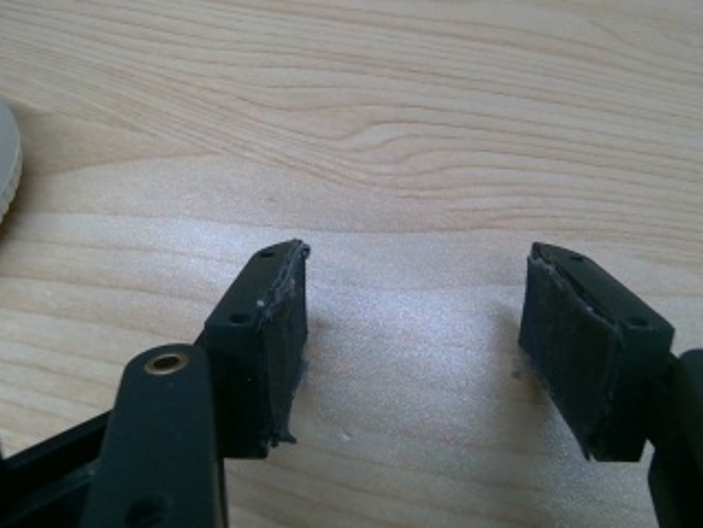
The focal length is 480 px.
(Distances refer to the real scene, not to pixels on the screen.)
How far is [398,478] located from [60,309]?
86mm

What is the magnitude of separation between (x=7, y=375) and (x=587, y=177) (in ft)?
0.495

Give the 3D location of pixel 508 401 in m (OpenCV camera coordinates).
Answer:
(0.034, 0.030, 0.101)

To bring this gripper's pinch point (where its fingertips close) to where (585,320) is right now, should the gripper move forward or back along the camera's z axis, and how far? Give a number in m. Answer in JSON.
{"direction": "back", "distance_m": 0.039}

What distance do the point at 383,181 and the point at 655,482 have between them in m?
0.091

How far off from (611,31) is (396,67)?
0.078 m

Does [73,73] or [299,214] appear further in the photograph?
[73,73]

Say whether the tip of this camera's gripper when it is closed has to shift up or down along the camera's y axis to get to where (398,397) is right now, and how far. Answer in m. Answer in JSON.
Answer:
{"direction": "down", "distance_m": 0.022}

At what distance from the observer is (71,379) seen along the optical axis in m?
0.107

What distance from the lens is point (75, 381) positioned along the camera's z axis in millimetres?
107

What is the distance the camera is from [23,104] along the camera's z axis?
150 mm

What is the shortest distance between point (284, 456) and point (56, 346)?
5.8 cm

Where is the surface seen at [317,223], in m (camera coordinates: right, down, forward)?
(-0.009, -0.011, 0.125)

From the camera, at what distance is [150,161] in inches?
5.39

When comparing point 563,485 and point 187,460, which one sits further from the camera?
point 563,485

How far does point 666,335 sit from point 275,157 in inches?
4.15

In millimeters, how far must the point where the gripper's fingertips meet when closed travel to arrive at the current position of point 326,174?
43

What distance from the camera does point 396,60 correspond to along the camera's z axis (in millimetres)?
155

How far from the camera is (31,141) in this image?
0.466 feet

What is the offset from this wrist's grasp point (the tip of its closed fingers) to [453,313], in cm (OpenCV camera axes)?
(0.9, 0.5, 0.0)

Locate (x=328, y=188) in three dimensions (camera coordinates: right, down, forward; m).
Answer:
(-0.006, -0.021, 0.130)

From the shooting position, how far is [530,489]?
9.2cm

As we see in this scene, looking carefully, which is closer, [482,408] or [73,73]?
[482,408]

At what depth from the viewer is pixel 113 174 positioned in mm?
135

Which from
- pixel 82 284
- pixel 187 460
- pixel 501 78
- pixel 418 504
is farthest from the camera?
pixel 501 78

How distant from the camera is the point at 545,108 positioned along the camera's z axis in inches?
5.63

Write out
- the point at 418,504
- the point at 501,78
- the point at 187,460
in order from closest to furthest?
the point at 187,460 → the point at 418,504 → the point at 501,78
